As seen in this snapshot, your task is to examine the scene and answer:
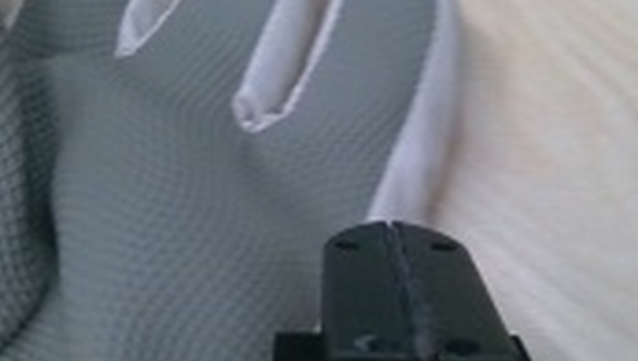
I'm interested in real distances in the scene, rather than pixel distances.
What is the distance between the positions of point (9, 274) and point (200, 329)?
27 mm

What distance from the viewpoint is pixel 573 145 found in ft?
0.509

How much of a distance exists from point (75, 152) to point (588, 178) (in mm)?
92

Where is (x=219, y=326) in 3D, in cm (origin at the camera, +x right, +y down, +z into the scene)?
(-1.1, 1.7, 9.0)

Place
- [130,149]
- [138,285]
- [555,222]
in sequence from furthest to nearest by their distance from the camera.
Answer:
1. [555,222]
2. [130,149]
3. [138,285]

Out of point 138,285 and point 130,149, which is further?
point 130,149

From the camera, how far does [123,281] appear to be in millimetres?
91

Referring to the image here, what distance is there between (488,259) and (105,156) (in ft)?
0.227

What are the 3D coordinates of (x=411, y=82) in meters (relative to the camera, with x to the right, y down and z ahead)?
(0.016, -0.016, 0.138)

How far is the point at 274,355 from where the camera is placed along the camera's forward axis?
0.278 ft

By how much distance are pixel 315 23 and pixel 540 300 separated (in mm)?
66

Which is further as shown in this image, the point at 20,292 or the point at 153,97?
the point at 153,97

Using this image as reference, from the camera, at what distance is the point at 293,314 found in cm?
9.6

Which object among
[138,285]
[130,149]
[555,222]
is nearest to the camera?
[138,285]

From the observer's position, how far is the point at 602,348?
0.438 ft

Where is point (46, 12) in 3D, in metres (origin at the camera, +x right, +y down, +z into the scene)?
(-0.050, -0.030, 0.148)

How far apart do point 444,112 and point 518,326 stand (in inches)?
1.53

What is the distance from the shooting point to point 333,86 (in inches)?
5.49

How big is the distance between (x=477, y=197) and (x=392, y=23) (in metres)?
0.036

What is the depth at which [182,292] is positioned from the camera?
0.090m

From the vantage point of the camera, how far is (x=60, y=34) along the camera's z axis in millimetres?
145

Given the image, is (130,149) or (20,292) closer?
(20,292)

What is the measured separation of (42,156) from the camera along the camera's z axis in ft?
0.396
